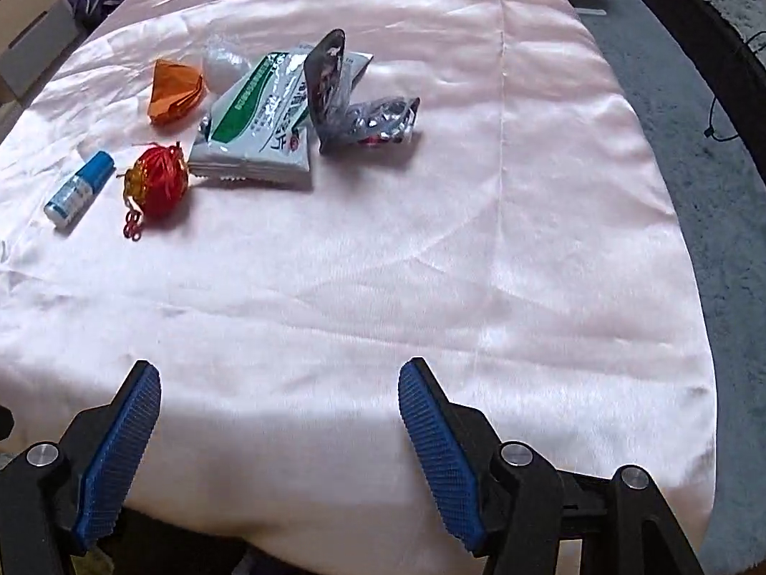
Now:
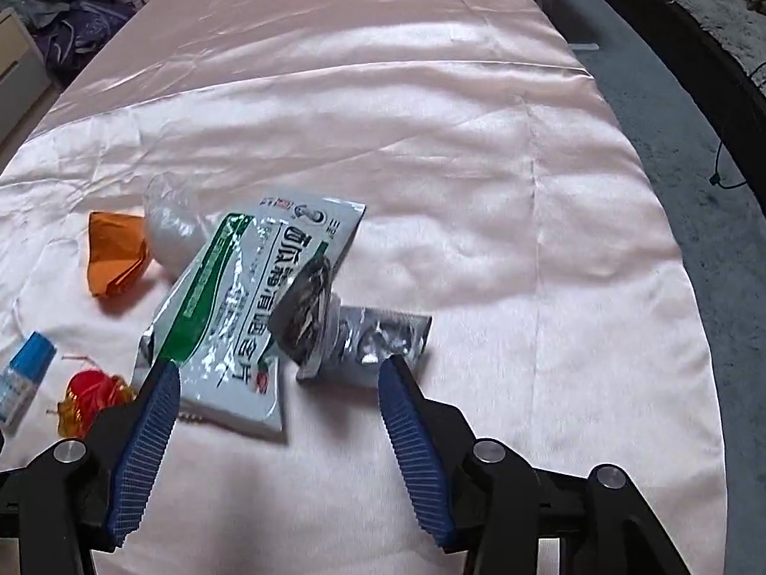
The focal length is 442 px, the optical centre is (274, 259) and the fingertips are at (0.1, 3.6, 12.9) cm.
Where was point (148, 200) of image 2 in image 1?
[206, 48]
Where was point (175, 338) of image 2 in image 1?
[227, 123]
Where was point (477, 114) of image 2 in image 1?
[463, 5]
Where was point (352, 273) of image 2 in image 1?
[362, 91]
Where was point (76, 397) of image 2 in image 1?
[144, 163]
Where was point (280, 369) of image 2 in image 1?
[308, 139]
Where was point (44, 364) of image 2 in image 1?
[104, 177]
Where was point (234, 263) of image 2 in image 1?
[274, 80]
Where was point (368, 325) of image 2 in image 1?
[374, 107]
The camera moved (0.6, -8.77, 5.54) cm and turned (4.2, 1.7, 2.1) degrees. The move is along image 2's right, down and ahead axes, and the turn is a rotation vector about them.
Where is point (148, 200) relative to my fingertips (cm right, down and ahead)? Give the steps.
In image 1: (206, 48)
Lens distortion: too large to triangulate
Depth by eye ≈ 22.1 cm
Right of the camera ≈ -6.5 cm
Down from the camera ≈ -3.1 cm
Offset = (right, down, depth) - fingertips = (-6.5, -3.1, 22.1) - (0.1, 3.6, 12.9) = (-6.6, -6.7, 9.2) cm
Between the fingers? no
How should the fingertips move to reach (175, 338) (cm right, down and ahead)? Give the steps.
In image 1: (227, 123)
Lens distortion: small
Without the rotation = (227, 123) rotated by (-4.2, -1.7, -2.1) degrees = (210, 159)
Shift in y = 159 - 338 = -179 px
Pixels from centre = 159 - 259 = -100 px
Depth = (focal length × move down - pixels from centre × move ahead) / shift = (442 × (-8.77) - (-100) × 5.54) / (-179) = (-3876.34 - (-554)) / (-179) = -3322.34 / (-179) = 18.6 cm
Right of the camera ≈ -4.3 cm
Down from the camera ≈ 3.4 cm
Offset = (right, down, depth) - fingertips = (-4.3, 3.4, 18.6) - (0.1, 3.6, 12.9) = (-4.4, -0.2, 5.7) cm
Between the fingers? no
